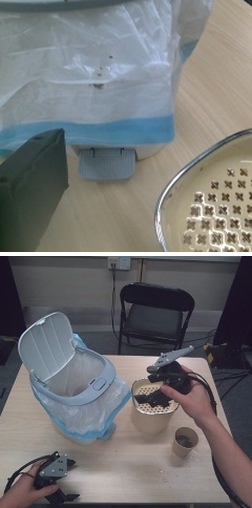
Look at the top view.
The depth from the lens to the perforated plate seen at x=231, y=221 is 7.8 in.
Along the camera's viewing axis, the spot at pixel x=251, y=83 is 15.5 in out.
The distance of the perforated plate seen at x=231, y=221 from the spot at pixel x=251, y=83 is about 10.5 in.
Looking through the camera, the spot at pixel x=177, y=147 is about 13.7 in away.
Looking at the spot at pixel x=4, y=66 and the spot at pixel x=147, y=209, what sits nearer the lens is the spot at pixel x=4, y=66.
